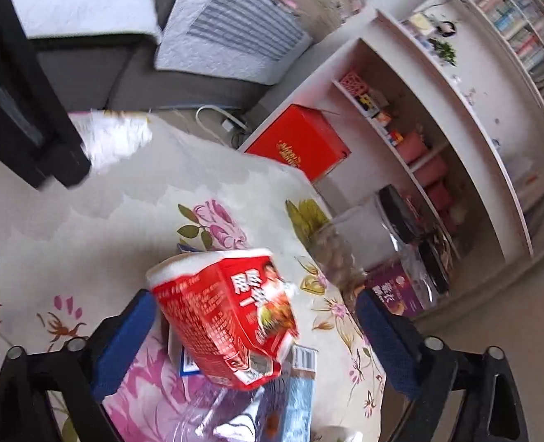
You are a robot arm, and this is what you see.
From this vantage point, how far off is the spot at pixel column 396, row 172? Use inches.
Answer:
about 43.9in
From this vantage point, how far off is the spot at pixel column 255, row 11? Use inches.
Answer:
about 21.2in
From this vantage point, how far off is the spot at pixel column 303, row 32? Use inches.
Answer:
about 30.9in
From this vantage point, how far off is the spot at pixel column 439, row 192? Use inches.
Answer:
about 36.5in
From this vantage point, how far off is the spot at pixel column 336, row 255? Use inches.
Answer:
about 15.3in
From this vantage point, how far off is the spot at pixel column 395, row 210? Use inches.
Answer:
about 12.5in
